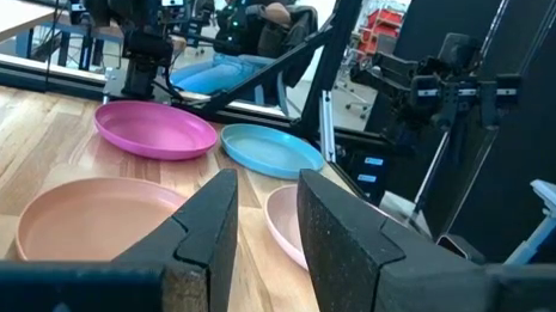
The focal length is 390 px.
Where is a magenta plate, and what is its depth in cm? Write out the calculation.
Pixel: (153, 129)
Edges: (94, 117), (215, 144)
Size in the image = sqrt((215 - 94)^2 + (144 - 117)^2) = 124 px
Physical size ≈ 19.3 cm
Distance = focal length * physical size / size in the image = 390 * 19.3 / 124 = 60.7 cm
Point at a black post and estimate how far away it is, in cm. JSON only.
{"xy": [347, 10], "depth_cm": 76.3}
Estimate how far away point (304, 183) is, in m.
0.10
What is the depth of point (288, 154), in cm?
72.0
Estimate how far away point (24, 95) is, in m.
0.66
